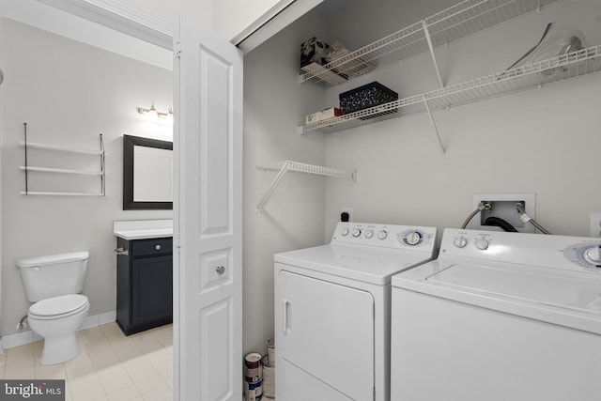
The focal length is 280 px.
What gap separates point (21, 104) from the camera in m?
2.52

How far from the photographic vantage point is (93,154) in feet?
9.46

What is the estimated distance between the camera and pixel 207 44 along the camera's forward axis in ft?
4.50

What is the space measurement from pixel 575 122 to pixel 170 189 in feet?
11.8

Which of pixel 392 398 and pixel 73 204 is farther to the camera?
pixel 73 204

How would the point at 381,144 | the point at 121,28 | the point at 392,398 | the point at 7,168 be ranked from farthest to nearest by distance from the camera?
1. the point at 7,168
2. the point at 381,144
3. the point at 121,28
4. the point at 392,398

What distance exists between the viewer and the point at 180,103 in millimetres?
1268

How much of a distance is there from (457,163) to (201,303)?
1647 millimetres

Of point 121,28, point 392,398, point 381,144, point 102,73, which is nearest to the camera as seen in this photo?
point 392,398

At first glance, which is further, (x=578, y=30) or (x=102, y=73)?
(x=102, y=73)

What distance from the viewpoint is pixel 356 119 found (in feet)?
6.45

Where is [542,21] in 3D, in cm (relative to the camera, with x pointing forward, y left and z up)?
(139, -122, 91)

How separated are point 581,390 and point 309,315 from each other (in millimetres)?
982

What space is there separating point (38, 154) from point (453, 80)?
354 cm

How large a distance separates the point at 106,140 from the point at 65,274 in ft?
4.60

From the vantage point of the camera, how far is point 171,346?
2.56 meters

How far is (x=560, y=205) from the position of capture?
1.35 meters

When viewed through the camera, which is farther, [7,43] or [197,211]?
[7,43]

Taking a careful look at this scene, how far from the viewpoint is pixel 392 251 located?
1.68m

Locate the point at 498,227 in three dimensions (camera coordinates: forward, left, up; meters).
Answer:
(1.51, -1.08, -0.15)

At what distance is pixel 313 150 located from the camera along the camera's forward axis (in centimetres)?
226

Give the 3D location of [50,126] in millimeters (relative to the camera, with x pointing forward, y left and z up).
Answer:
(2658, 2418, 717)

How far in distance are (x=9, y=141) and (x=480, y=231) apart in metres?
3.74
